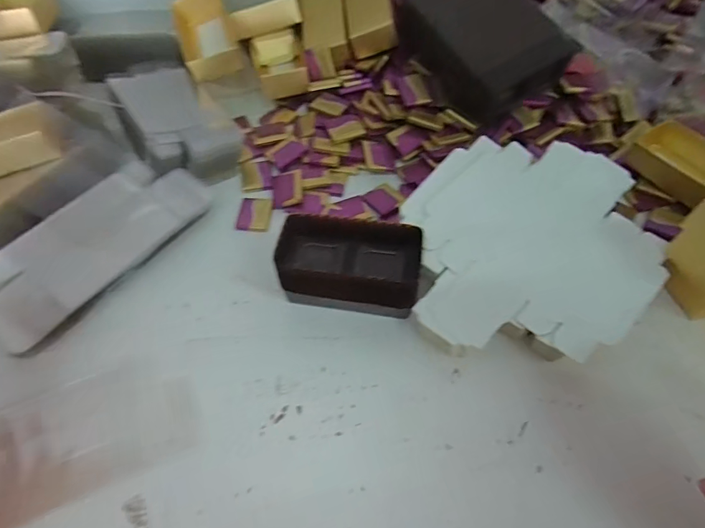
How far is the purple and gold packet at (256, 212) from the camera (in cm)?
43.3
